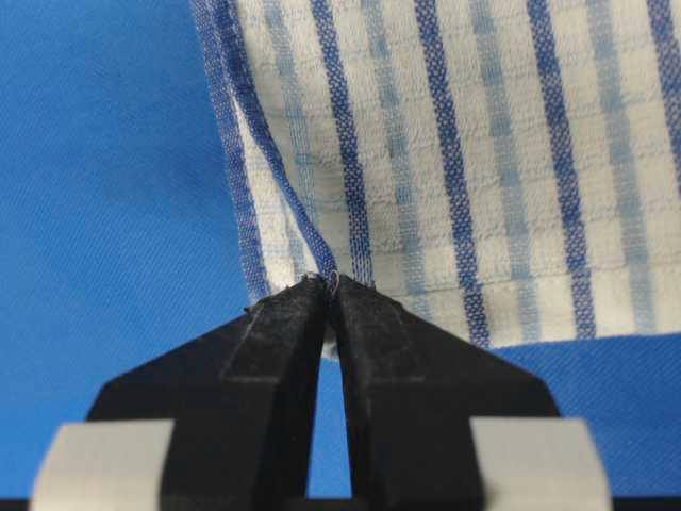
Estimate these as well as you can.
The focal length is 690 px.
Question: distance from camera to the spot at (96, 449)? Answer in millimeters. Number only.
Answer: 70

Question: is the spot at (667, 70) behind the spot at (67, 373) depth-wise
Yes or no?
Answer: No.

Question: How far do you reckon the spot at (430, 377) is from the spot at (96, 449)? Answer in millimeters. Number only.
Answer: 41

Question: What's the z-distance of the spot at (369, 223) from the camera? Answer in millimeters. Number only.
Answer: 180

